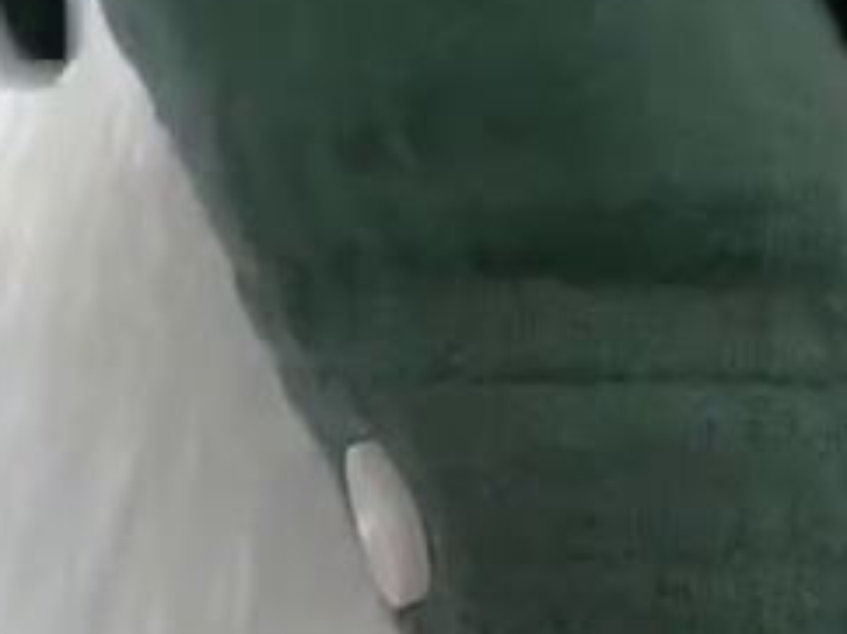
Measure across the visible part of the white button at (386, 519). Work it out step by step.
Physical size: about 1.3 cm
Endpoints: (361, 442), (414, 601)
Size in the image = sqrt((414 - 361)^2 + (601 - 442)^2) = 168 px
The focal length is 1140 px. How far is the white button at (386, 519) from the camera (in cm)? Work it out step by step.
Depth = focal length * physical size / size in the image = 1140 * 1.3 / 168 = 8.8 cm
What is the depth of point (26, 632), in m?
0.218
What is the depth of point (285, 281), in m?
0.086
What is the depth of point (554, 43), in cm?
8.1
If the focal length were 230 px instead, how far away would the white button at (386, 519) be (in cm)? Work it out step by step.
Depth = focal length * physical size / size in the image = 230 * 1.3 / 168 = 1.8 cm
